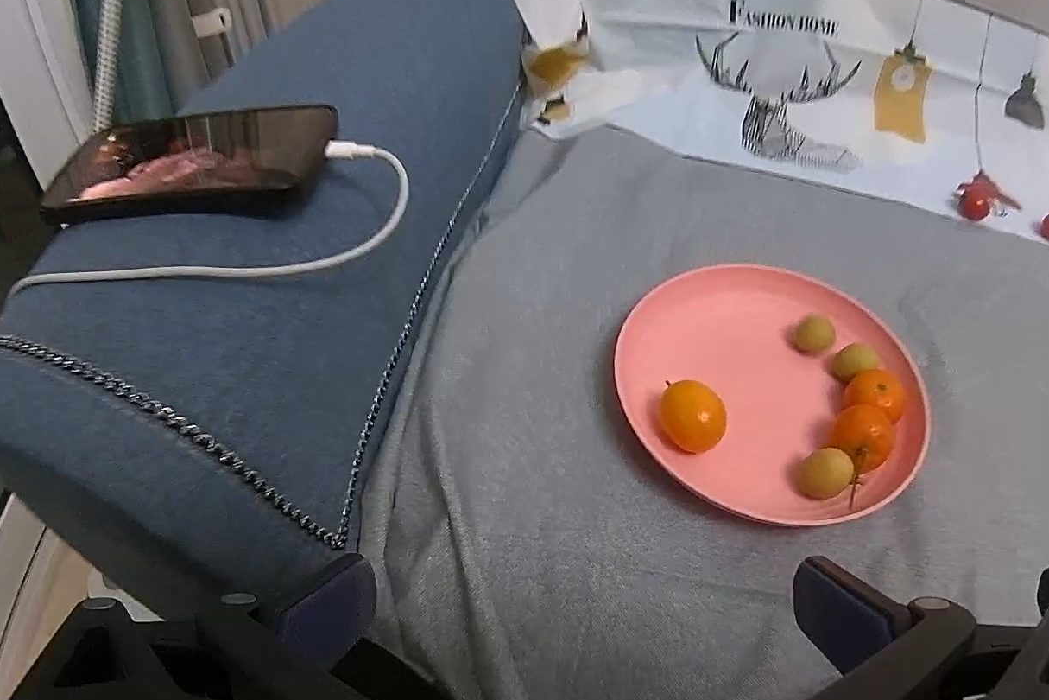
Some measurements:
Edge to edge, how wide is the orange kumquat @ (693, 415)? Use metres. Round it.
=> I'd put it at 0.04 m.
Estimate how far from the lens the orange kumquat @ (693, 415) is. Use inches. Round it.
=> 14 in.
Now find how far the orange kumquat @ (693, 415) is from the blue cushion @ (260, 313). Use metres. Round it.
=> Straight line: 0.22 m.
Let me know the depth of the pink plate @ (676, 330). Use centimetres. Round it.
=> About 41 cm.
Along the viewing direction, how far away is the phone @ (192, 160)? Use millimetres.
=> Approximately 253 mm.
